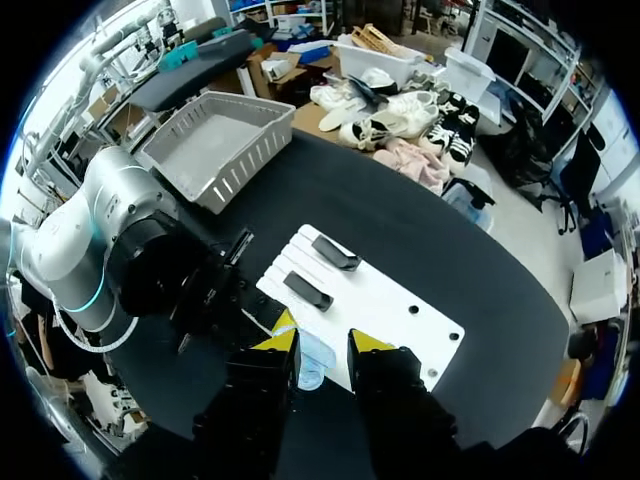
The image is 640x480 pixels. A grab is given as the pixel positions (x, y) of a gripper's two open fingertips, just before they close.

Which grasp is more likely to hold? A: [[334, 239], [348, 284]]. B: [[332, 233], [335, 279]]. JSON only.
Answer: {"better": "B", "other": "slips"}

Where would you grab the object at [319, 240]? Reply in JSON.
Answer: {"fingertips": [[326, 269], [344, 246]]}

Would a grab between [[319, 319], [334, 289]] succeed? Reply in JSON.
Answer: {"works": true}

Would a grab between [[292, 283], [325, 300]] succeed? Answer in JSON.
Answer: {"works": false, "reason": "too_narrow"}

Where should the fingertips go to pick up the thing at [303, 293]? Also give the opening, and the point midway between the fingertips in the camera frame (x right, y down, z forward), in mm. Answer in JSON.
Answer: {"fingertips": [[300, 305], [318, 279]], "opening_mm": 42, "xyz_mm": [-20, 55, 274]}

